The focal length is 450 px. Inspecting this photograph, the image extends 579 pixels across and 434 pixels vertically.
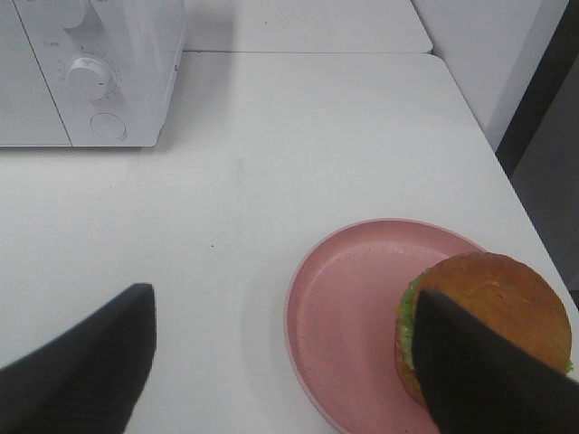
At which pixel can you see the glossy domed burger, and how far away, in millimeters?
(493, 311), 283 millimeters

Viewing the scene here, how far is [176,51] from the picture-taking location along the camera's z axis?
0.61m

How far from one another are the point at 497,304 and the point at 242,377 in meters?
0.19

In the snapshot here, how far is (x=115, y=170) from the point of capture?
0.50m

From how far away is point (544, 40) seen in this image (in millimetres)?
477

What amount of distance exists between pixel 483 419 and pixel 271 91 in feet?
1.86

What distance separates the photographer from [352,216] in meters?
0.47

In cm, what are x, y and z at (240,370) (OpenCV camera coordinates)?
(-3.9, 13.2, 35.5)

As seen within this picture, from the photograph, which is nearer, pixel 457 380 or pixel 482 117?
pixel 457 380

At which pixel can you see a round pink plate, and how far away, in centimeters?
[348, 316], 38.5 centimeters

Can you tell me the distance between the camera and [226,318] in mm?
384

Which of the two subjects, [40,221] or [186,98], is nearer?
[40,221]

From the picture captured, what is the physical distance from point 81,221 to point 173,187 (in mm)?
95

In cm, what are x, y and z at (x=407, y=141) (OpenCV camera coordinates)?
(14.4, -7.3, 55.7)

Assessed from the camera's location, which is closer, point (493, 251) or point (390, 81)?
point (493, 251)

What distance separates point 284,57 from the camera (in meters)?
0.68

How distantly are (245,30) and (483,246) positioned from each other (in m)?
0.50

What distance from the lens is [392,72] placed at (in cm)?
66.3

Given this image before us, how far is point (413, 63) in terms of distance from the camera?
68.0 cm
